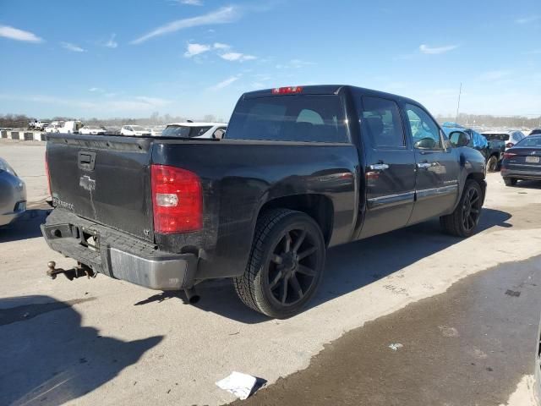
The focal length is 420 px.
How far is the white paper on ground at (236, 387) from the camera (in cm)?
260.0
